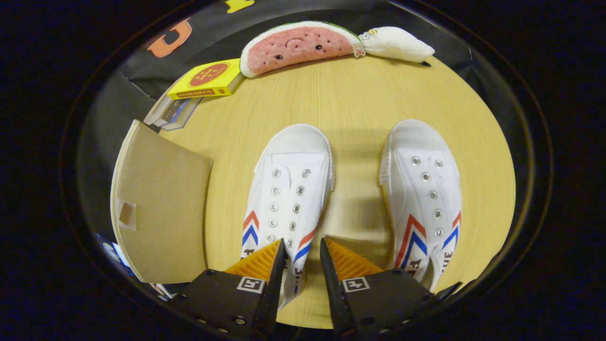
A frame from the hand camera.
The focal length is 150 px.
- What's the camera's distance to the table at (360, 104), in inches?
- about 7.9 inches
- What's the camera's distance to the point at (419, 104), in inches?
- about 6.9 inches
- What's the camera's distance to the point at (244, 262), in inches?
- about 3.5 inches
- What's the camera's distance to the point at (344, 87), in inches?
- about 8.7 inches
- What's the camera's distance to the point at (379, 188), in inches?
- about 6.2 inches
